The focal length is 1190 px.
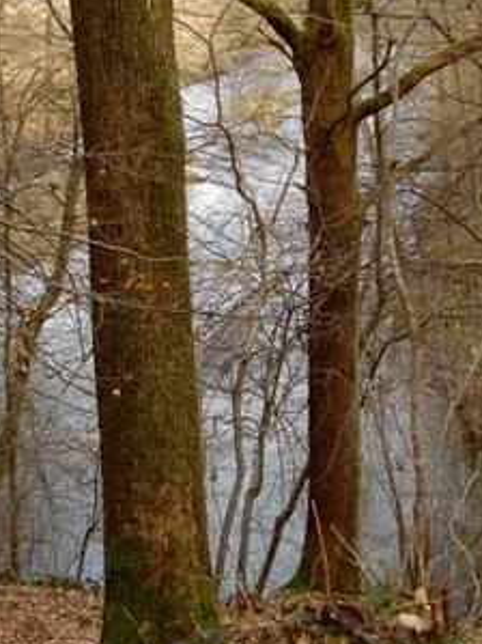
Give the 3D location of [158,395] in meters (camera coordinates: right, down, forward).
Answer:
(-0.34, 0.29, 4.90)

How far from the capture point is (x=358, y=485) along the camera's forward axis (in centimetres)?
828

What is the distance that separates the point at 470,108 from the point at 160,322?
784cm

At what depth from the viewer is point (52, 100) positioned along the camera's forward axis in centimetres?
1059

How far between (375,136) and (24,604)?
16.1ft

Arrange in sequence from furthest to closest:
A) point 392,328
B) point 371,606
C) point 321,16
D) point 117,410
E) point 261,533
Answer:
point 261,533, point 392,328, point 321,16, point 117,410, point 371,606

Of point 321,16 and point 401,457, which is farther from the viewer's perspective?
point 401,457

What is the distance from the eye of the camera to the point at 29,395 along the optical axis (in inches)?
417

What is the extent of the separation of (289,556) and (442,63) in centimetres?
664

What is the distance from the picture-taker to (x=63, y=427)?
12.1m

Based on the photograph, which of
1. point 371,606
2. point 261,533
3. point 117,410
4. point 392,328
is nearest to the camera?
point 371,606

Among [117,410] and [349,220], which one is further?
[349,220]

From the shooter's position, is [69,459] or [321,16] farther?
[69,459]

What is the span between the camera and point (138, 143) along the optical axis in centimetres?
487

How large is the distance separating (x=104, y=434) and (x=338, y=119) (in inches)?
145

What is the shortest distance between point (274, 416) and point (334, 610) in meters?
5.68

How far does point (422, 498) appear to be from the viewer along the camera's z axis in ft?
22.0

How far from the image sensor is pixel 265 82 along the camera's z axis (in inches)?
502

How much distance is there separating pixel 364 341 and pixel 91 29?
453 centimetres

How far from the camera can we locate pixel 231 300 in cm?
797

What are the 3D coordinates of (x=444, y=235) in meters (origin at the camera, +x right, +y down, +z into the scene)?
(1.72, -0.73, 10.02)

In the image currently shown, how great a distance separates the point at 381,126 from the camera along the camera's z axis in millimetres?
9512

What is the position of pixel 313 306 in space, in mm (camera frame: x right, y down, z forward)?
(474, -101, 7840)
